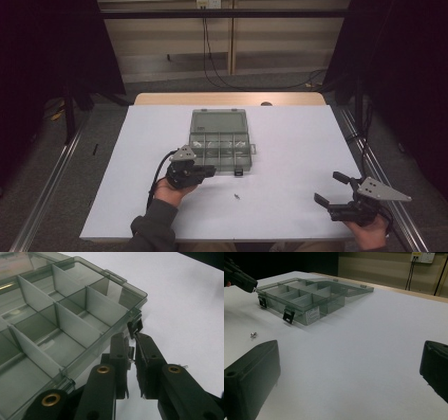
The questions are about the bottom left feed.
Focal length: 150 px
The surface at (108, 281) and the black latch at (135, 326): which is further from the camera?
surface at (108, 281)
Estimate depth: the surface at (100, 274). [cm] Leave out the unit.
22.3
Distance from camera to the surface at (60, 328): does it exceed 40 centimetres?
No.
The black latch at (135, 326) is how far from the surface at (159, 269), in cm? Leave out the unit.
23.0
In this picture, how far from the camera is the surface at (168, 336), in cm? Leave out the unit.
21.6
